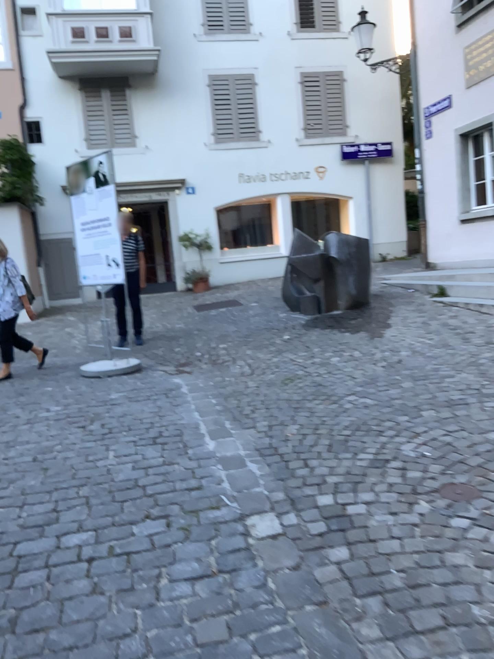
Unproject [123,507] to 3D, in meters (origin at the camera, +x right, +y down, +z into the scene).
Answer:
(-0.61, 0.91, 2.74)

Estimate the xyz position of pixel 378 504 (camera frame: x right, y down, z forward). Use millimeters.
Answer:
(600, 826, 2504)

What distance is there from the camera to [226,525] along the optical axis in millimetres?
2498

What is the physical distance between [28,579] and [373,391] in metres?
2.77

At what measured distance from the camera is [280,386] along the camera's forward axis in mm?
4691

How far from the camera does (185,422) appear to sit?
4004mm

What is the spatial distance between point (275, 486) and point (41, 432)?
6.57ft

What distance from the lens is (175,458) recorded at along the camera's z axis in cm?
332

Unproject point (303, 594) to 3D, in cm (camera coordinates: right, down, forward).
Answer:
(20, 96, 196)

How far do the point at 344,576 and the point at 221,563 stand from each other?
0.49 m

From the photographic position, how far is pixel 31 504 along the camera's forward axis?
112 inches

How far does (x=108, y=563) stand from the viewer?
89.1 inches

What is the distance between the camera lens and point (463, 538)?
2.16 m

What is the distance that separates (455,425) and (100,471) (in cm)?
212

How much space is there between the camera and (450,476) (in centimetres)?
269

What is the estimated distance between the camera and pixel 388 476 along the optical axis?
2771 mm

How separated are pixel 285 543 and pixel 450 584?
67cm
